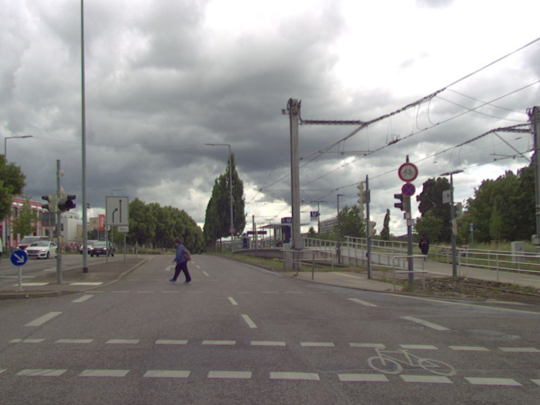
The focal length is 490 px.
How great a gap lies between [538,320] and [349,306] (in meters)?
3.69

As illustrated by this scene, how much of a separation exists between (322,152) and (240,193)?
1160 inches

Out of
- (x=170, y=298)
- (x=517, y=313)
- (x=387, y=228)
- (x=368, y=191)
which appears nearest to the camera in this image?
(x=517, y=313)

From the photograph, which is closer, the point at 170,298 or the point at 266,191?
the point at 170,298

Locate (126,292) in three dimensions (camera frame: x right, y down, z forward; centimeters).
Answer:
(-404, 247, 1348)

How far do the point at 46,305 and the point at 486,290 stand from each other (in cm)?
1258

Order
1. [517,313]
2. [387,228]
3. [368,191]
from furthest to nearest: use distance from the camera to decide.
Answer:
[387,228] → [368,191] → [517,313]

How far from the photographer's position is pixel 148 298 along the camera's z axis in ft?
39.5

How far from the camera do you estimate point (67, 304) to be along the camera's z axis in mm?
10709

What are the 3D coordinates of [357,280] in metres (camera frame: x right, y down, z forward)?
(3.22, 2.81, 17.97)

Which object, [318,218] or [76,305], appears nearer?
[76,305]

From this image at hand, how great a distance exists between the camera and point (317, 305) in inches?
447

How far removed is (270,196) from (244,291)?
38746 mm

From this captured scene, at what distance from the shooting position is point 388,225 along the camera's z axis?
216ft

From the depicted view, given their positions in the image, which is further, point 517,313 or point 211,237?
point 211,237

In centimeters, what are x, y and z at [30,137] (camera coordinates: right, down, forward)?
(-2326, -607, 4653)

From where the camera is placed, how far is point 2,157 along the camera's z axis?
40561 mm

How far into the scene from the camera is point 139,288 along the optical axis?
1495 cm

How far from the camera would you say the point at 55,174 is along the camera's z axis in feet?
51.0

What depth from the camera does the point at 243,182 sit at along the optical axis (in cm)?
5350

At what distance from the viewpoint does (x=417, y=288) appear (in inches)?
590

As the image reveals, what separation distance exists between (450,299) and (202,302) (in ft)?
21.0

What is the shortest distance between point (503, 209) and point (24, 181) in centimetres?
4739
